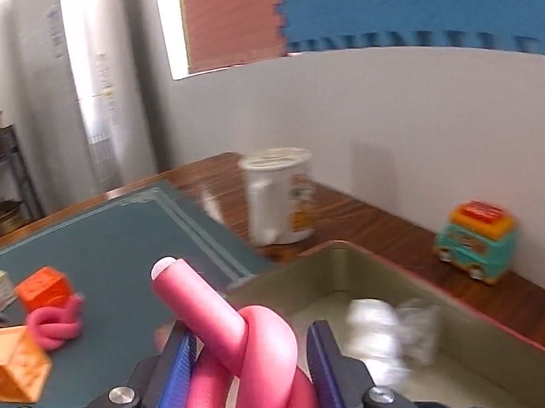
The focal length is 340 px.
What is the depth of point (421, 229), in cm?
39.7
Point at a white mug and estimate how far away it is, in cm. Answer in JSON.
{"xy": [277, 197], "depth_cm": 39.1}
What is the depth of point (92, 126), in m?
1.205
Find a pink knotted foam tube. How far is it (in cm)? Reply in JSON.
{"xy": [252, 392], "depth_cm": 9.2}
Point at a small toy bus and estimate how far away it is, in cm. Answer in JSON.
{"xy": [478, 241], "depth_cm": 28.3}
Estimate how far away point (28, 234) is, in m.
0.648
